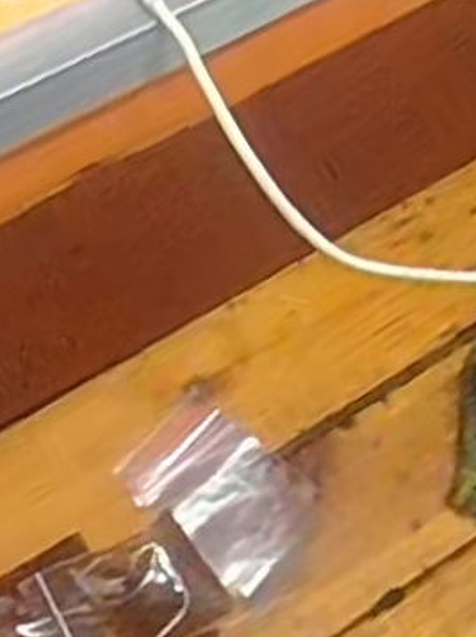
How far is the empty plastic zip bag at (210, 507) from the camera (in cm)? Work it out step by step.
Edges: (154, 429), (297, 565)
Actual size ~ 10.9 cm
Size in pixels = sqrt((297 - 154)**2 + (565 - 429)**2) = 197 px
Focal length ~ 1130 px
Depth = focal length * actual size / size in pixels = 1130 * 10.9 / 197 = 62.5 cm
